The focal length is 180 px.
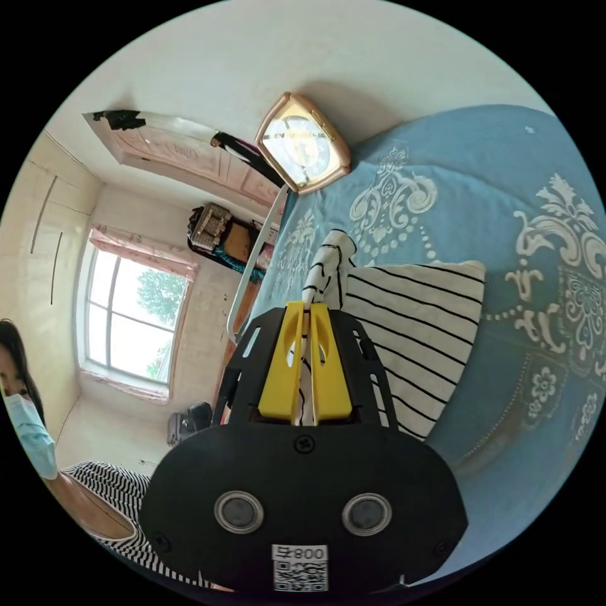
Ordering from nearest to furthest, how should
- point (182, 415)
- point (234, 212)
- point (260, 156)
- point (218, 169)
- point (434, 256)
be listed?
point (434, 256) → point (260, 156) → point (218, 169) → point (234, 212) → point (182, 415)

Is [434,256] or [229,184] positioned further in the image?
[229,184]

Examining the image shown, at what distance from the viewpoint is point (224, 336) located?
11.245ft

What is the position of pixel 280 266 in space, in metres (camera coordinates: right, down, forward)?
(-0.131, -0.209, 0.865)

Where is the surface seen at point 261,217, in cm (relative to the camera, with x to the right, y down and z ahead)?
(-57.8, -115.9, 206.4)

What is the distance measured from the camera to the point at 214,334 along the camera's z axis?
3343mm

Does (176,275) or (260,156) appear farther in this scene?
(176,275)

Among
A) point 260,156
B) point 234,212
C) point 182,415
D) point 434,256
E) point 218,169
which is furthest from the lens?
point 182,415

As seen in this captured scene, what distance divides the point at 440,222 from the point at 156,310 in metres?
4.114

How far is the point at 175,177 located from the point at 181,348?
308.3 centimetres

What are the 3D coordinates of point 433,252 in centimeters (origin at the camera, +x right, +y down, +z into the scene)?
(23.7, -10.4, 27.2)

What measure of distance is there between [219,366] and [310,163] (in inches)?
156.29

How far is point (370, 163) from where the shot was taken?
471 millimetres

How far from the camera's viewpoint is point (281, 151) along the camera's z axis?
2.247 ft

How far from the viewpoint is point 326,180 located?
67.6cm

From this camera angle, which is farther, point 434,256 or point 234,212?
point 234,212

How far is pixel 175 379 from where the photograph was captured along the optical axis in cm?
308.2

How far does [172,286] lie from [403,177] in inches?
146.63

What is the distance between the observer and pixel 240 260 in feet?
8.332

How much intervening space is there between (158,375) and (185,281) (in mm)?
2284

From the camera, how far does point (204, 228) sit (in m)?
1.945

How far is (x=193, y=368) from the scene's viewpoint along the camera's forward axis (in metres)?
3.257

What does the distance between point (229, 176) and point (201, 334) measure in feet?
9.639
